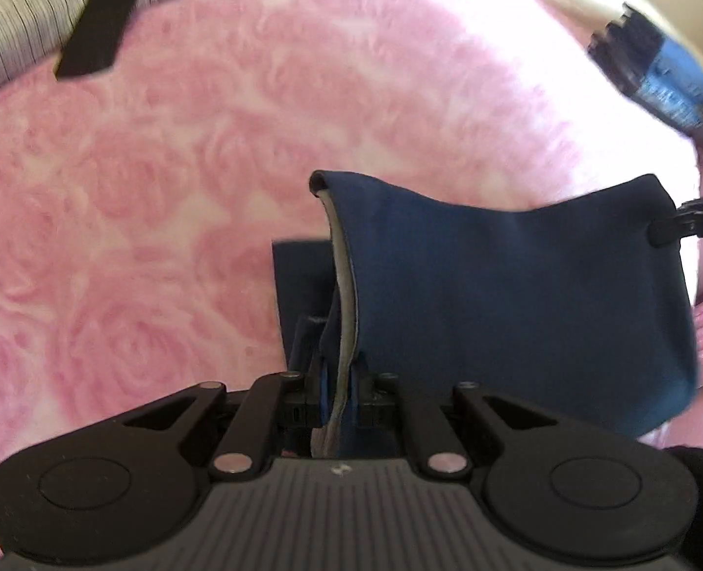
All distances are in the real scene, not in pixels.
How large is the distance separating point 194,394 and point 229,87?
0.779ft

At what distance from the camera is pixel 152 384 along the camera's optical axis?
0.155m

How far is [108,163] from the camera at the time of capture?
194 mm

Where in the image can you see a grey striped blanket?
(0,30)

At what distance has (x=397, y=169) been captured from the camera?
0.764ft

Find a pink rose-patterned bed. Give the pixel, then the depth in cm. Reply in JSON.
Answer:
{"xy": [162, 231], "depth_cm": 18.5}

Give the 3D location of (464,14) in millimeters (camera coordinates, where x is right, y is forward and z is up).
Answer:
(142, 345, 334)

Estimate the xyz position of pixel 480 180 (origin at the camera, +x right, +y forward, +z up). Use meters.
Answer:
(0.096, 0.250, 0.078)

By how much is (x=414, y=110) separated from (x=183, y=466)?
27.7 centimetres

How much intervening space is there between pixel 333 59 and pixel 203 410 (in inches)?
11.41

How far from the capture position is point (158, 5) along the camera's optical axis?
26.4 centimetres

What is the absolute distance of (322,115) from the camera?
9.39 inches

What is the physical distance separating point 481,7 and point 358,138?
1.145 ft

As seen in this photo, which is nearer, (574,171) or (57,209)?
(57,209)

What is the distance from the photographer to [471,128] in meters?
0.269

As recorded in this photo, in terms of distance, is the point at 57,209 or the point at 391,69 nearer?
the point at 57,209

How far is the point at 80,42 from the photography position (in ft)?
0.744

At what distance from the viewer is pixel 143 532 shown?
40 millimetres
